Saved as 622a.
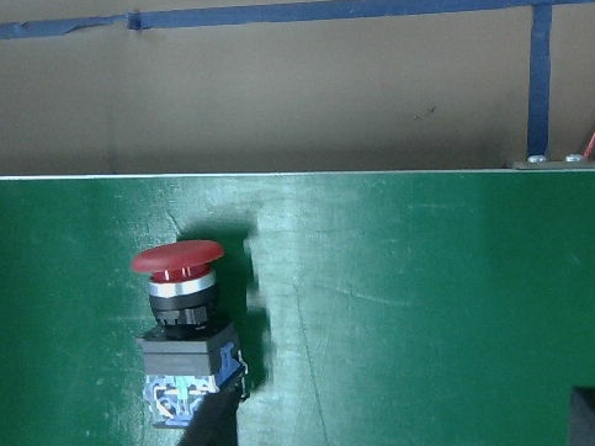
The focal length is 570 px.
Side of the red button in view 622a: left.
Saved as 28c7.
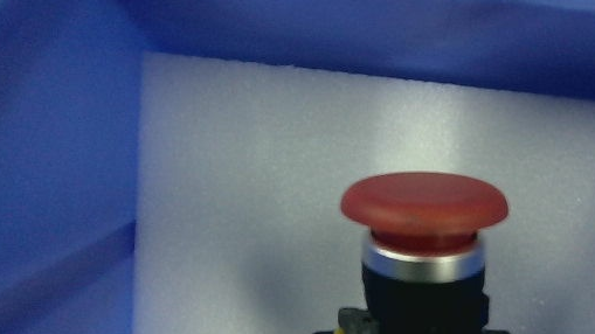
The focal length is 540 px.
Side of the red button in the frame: right.
